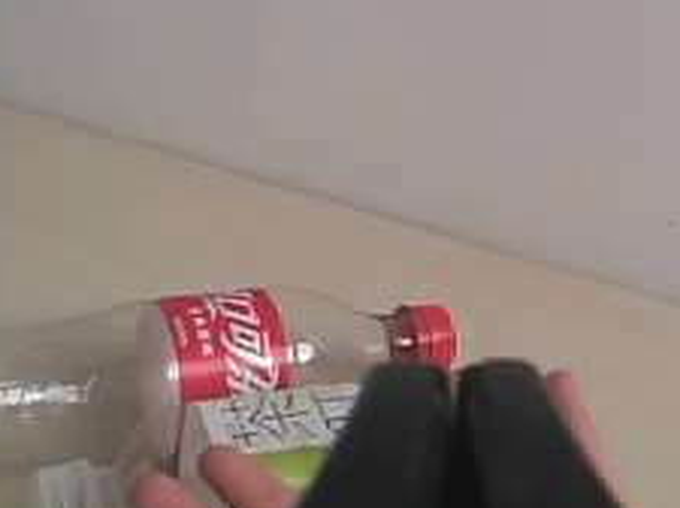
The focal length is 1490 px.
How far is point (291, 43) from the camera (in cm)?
79.6
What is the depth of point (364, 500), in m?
0.092
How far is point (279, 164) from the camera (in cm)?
82.4
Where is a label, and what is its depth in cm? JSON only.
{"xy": [231, 334], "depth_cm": 57.7}
